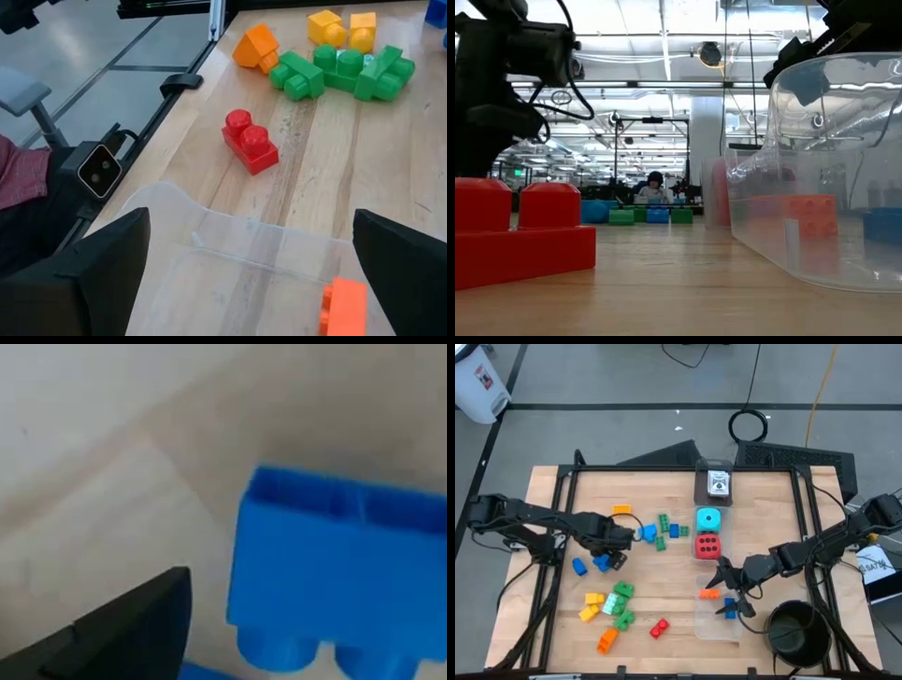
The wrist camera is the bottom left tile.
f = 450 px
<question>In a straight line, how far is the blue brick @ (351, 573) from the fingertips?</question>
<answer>0.7 cm</answer>
